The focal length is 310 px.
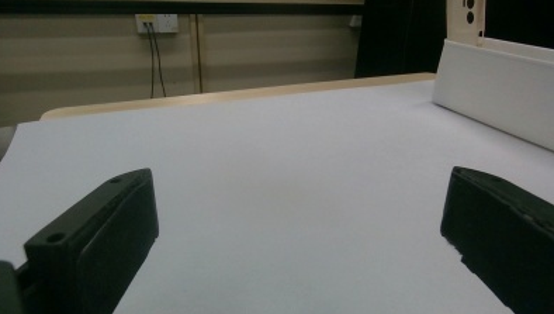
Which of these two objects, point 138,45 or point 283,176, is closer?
point 283,176

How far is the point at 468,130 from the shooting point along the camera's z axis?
16.22 inches

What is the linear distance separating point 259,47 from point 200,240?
4.959ft

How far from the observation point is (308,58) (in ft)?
5.83

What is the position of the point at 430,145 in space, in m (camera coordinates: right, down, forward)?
(0.184, -0.013, 0.369)

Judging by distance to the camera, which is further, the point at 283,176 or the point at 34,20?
the point at 34,20

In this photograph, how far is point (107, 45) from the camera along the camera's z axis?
1242mm

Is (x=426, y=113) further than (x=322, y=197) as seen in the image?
Yes

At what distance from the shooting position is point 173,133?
0.35 metres

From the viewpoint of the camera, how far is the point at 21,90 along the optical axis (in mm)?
1173

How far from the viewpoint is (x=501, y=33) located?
1.07 meters

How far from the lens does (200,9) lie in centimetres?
104.2

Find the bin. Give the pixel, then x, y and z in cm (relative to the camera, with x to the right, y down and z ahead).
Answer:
[505,90], at (28.8, -8.3, 39.1)

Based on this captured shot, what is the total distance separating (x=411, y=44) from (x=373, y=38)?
18.1 centimetres

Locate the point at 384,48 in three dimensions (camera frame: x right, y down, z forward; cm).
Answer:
(50.0, -50.5, 143.9)

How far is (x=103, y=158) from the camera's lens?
0.30 metres

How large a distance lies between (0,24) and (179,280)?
137.6 centimetres

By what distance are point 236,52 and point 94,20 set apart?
63.1cm
